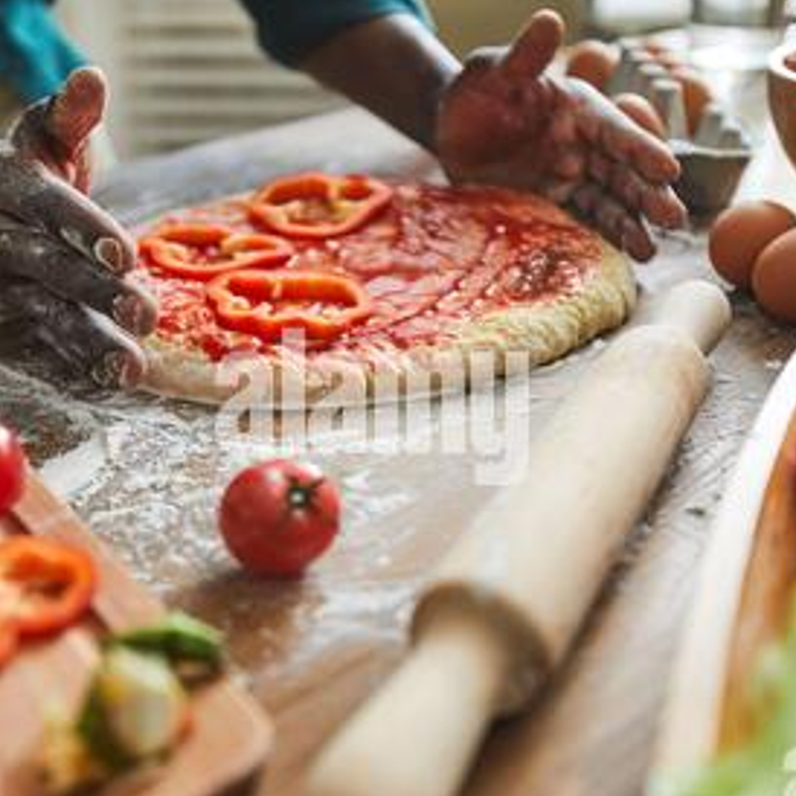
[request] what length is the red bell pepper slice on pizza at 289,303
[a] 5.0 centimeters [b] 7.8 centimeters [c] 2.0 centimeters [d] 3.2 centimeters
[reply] [b]
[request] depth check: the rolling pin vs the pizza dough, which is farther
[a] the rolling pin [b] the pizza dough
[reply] [b]
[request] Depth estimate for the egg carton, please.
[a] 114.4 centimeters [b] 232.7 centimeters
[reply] [a]
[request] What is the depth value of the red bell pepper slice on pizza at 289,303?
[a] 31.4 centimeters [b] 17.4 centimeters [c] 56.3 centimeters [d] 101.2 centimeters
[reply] [d]
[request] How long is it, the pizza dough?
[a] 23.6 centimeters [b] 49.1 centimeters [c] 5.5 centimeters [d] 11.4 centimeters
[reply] [a]
